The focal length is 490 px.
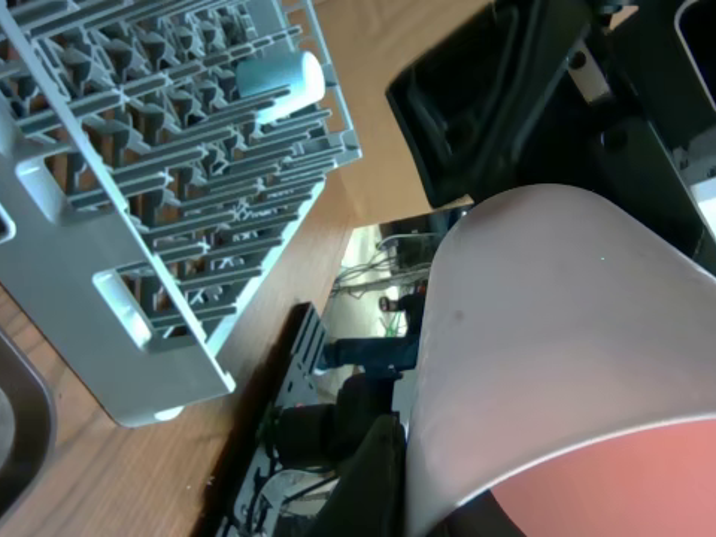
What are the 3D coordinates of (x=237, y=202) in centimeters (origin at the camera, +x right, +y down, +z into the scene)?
(-11.5, -6.4, 48.4)

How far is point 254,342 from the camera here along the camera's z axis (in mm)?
555

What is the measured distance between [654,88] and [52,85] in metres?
0.265

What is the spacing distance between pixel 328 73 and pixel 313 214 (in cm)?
21.3

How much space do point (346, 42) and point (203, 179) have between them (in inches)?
17.15

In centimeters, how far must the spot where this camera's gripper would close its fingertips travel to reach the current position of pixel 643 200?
11.6

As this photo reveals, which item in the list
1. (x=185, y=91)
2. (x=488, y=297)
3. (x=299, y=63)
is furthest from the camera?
(x=299, y=63)

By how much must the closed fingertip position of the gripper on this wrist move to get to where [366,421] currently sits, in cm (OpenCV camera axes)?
(0.0, 10.5, 34.7)

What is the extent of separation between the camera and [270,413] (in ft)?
1.719

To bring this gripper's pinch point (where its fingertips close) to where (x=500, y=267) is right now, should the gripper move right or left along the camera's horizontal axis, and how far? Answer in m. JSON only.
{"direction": "right", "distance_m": 0.020}

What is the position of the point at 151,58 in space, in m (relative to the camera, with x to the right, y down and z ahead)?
(-0.190, -0.194, 0.467)

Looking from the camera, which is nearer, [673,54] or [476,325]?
[476,325]

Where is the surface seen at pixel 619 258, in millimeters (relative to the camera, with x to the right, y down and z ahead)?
(48, -2, 85)

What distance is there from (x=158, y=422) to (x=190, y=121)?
292 mm

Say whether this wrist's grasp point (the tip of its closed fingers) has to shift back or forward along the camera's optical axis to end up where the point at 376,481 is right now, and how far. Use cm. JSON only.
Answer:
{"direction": "back", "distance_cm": 2.6}

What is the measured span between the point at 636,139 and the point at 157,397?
33.2 centimetres

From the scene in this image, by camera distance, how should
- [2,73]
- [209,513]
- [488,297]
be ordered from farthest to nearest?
[209,513] > [2,73] > [488,297]

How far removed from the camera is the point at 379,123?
0.868m

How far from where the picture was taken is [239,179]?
50.9 cm

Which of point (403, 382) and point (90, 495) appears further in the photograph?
point (403, 382)

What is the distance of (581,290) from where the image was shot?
0.078 m

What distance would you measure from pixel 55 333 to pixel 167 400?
0.270 ft

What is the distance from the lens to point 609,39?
0.476 ft

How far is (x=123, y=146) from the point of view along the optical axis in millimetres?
411

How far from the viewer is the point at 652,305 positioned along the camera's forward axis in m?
0.070

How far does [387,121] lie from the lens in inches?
33.97

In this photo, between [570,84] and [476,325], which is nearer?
[476,325]
